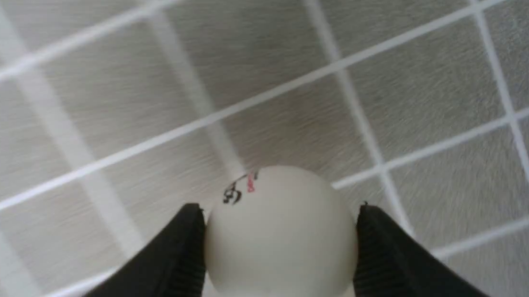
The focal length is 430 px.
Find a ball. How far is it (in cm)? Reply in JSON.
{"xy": [282, 246], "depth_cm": 9.3}
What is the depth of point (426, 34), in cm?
14.9
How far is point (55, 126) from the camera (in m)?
0.155
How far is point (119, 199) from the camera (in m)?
0.162
